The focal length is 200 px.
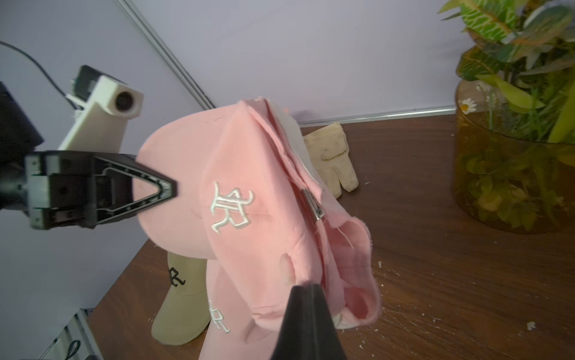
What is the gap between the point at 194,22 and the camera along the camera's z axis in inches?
22.68

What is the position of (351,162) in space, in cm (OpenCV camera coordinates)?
(13.1, -4.3, 48.8)

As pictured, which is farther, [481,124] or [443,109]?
[443,109]

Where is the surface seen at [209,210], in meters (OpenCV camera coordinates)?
(-0.069, 0.022, 0.159)

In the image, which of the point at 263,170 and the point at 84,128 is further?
the point at 84,128

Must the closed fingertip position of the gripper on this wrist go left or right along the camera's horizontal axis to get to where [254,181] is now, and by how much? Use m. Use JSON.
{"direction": "left", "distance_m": 0.029}

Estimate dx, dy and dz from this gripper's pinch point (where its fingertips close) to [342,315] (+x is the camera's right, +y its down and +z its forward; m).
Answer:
(0.024, 0.017, 0.014)

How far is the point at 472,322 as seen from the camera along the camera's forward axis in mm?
244

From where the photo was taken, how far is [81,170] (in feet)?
0.621

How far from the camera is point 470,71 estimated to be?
0.235 metres

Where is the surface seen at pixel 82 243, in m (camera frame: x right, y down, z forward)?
(-0.625, 0.167, 0.582)

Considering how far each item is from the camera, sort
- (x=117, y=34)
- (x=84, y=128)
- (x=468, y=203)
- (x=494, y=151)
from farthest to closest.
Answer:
(x=117, y=34), (x=468, y=203), (x=494, y=151), (x=84, y=128)

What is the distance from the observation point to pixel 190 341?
383 millimetres

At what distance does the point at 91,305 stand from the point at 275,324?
2.812 feet

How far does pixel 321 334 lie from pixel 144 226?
0.763ft

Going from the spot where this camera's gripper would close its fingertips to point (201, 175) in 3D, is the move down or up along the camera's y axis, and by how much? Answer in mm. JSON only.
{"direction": "up", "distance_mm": 56}

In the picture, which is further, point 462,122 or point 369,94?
point 369,94

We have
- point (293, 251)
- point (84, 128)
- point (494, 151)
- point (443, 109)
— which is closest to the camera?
point (293, 251)

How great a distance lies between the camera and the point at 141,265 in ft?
1.948

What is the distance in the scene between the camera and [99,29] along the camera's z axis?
0.556m

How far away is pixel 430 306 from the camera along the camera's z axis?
0.269m

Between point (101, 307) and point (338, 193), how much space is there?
0.714 m

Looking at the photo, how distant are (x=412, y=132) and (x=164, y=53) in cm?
79.6

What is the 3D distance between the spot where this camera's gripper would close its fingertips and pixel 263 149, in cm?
7.9

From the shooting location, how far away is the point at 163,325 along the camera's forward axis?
426 mm

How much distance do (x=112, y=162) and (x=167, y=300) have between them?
399 mm
